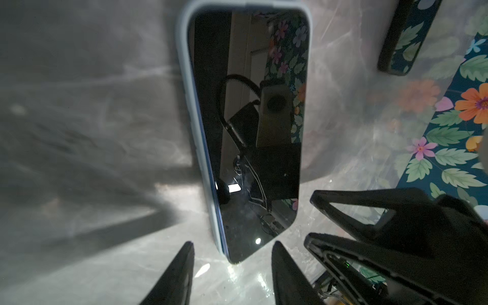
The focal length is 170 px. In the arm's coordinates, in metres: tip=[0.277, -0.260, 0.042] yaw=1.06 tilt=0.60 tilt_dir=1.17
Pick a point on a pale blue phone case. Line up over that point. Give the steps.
Pale blue phone case: at (184, 78)
Spot straight below the gripper: (210, 221)
Error right in the picture ~ -0.009 m
Error up in the picture ~ 0.083 m
Picture right, in the arm's axes = (cos(yaw), sin(yaw)) = (cos(1.06), sin(1.06)) = (0.489, 0.872)
Picture up, in the arm's axes = (-sin(yaw), cos(yaw)) = (-0.872, 0.489)
Move = error right * picture right + error up * picture up = -0.009 * (0.489, 0.872) + 0.083 * (-0.872, 0.489) = (-0.077, 0.033) m
Goal = tip + move = (0.277, -0.260) + (-0.077, 0.033) = (0.200, -0.227) m
Distance to move = sqrt((-0.077)**2 + 0.033**2) = 0.084 m
Lined up already (within 0.02 m)? 0.084 >= 0.02, so no
